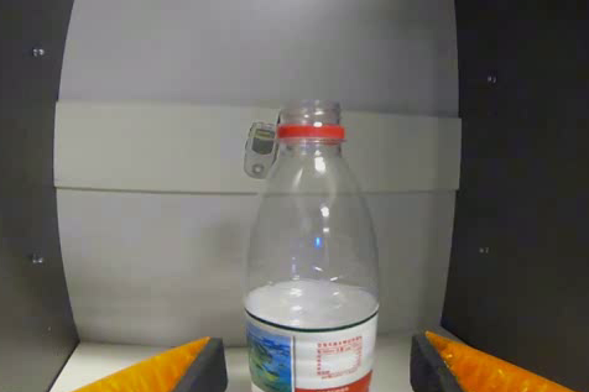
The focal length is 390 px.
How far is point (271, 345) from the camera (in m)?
0.153
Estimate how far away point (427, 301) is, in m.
0.348
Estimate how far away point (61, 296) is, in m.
0.263
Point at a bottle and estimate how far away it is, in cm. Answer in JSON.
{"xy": [311, 304], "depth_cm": 15.1}
